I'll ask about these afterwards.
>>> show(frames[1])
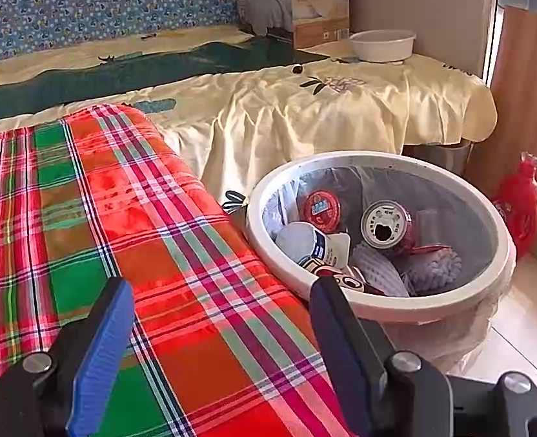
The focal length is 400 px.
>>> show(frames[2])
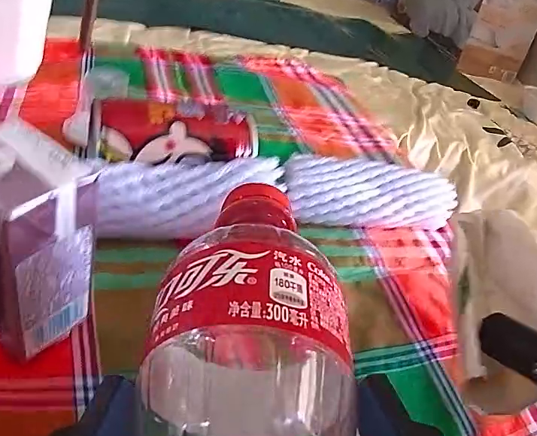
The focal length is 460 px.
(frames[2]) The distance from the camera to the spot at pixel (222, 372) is 0.10 metres.
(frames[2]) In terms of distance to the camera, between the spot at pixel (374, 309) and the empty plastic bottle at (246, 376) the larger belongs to the spot at pixel (374, 309).
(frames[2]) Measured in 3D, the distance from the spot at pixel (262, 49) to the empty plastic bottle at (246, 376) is 0.76 metres.
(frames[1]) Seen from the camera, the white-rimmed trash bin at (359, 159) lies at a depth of 0.44 metres.
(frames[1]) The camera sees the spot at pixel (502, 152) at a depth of 1.09 metres.
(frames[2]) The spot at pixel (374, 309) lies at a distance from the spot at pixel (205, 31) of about 0.69 metres.
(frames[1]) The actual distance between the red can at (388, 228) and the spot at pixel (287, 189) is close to 0.11 metres.
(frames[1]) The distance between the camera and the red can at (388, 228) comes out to 0.38 metres.
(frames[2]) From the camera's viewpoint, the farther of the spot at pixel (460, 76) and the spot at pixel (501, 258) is the spot at pixel (460, 76).
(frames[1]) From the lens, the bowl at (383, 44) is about 1.14 metres away.
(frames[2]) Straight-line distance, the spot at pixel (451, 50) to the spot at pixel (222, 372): 1.41 metres.
